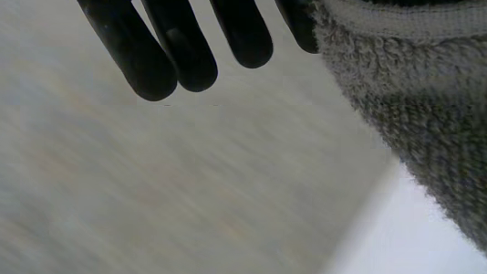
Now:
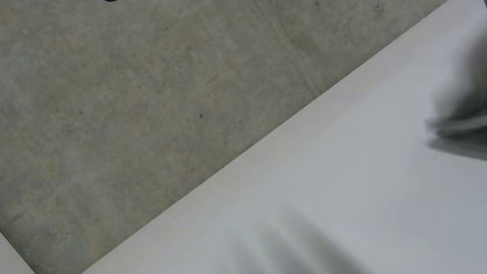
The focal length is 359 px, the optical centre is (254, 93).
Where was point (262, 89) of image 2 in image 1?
[360, 146]
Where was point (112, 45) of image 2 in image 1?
[185, 150]
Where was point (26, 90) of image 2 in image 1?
[107, 233]
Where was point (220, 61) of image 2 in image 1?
[305, 129]
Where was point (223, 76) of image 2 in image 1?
[314, 144]
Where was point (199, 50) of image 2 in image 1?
[279, 125]
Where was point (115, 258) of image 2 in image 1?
out of view
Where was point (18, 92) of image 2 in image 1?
[99, 238]
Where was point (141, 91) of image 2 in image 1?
[232, 192]
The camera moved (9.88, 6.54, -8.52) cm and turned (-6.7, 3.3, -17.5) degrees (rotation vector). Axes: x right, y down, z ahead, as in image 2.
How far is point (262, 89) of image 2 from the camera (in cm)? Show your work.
Match in image 1: (360, 146)
Lens distortion: small
With the camera's turn undone = (360, 146) rotated by (6.7, -3.3, 17.5) degrees = (323, 129)
Disparity in x = 323 - 262 = 61 px
Pixels from centre = 323 - 254 = 69 px
Depth = (focal length * move right - pixels from centre * move ahead) / disparity = (359 * 9.88 - 69 * (-8.52)) / 61 = (3546.92 - (-587.88)) / 61 = 4134.8 / 61 = 67.8 cm
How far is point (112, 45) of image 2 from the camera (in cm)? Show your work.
Match in image 1: (185, 150)
Lens distortion: small
With the camera's turn undone = (185, 150) rotated by (6.7, -3.3, 17.5) degrees = (157, 82)
Disparity in x = 157 - 112 = 45 px
Pixels from centre = 157 - 254 = -97 px
Depth = (focal length * move right - pixels from centre * move ahead) / disparity = (359 * 9.88 - (-97) * (-8.52)) / 45 = (3546.92 - 826.44) / 45 = 2720.48 / 45 = 60.5 cm
